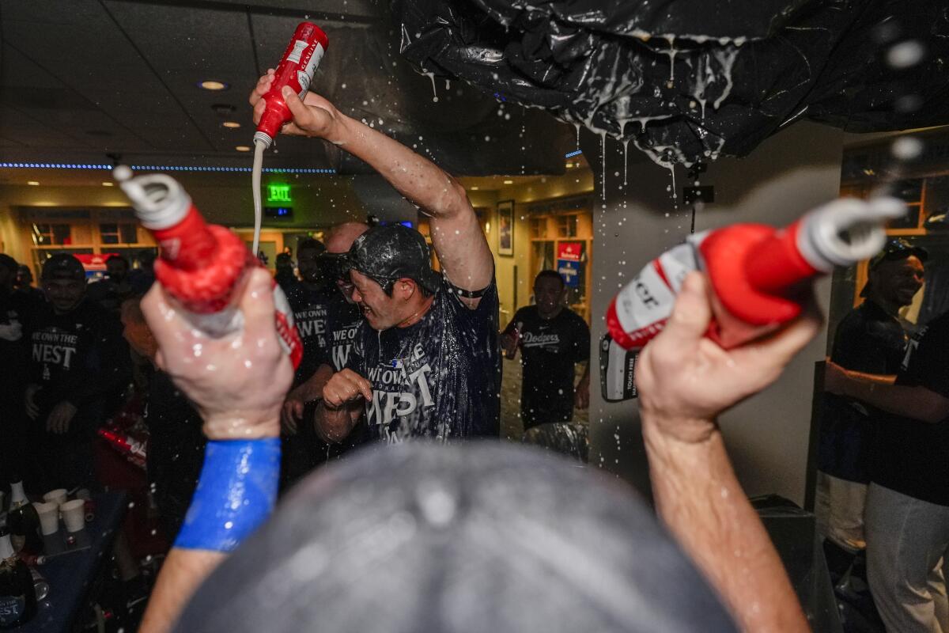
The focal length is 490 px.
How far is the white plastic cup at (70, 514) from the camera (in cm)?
251.2
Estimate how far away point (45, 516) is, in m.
2.475
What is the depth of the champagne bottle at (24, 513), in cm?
239.1
